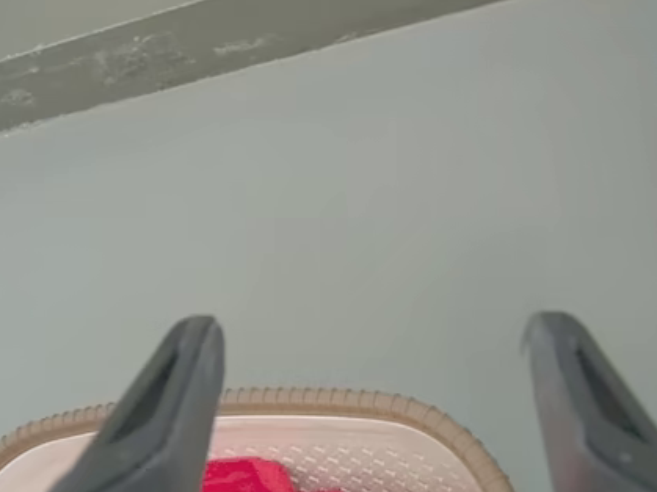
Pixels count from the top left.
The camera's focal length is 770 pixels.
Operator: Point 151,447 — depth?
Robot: 0.082 m.
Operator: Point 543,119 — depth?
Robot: 0.480 m.
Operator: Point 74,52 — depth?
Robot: 0.625 m.
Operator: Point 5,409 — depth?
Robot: 0.556 m.
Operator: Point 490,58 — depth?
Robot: 0.520 m.
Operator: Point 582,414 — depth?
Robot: 0.087 m.
